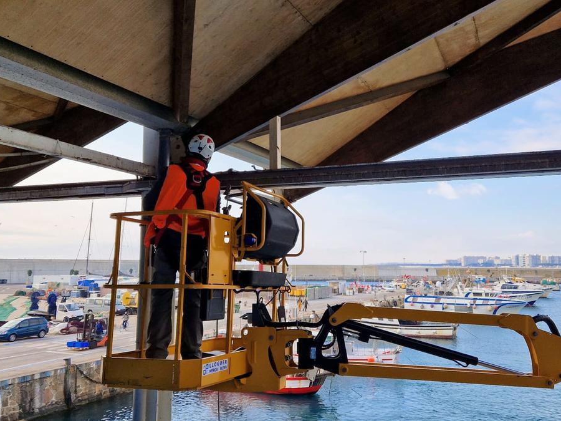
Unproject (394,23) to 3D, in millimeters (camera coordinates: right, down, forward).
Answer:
(1425, -2345, 6095)

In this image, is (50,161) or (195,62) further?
(50,161)

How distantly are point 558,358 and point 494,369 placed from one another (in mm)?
944

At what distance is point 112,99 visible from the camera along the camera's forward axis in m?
6.15

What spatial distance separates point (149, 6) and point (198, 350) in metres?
3.96

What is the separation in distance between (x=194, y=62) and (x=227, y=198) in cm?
231

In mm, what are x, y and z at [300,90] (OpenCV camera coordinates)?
(284, -1720, 6892)

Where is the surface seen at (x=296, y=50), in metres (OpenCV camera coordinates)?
(0.22, -2.33, 6.97)

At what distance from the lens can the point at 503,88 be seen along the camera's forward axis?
818cm

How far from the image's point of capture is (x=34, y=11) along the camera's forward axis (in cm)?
480

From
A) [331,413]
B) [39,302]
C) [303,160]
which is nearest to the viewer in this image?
[303,160]

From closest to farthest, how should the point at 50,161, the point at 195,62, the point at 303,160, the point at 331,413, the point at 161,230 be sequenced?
the point at 161,230 → the point at 195,62 → the point at 50,161 → the point at 303,160 → the point at 331,413

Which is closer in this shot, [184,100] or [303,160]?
[184,100]

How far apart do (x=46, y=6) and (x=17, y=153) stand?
259 cm

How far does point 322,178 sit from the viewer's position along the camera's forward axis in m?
7.08

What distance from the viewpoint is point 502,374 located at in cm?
411

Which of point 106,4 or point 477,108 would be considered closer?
point 106,4

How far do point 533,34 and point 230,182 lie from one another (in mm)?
5403

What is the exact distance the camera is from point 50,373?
22.2 metres

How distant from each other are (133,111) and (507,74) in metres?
6.06

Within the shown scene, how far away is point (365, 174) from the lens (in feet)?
22.7

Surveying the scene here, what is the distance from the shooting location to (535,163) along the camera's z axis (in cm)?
616

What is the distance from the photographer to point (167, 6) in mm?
5680
